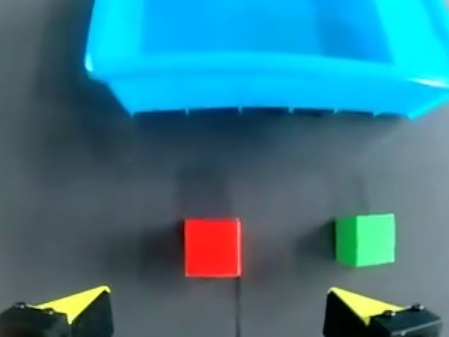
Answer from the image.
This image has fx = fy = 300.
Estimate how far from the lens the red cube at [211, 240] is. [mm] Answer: 152 mm
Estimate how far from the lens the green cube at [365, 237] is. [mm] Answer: 155 mm
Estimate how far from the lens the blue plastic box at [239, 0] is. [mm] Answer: 200 mm
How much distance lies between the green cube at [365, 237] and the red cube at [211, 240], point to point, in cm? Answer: 8.8 cm
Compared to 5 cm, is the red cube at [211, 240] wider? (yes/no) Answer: No
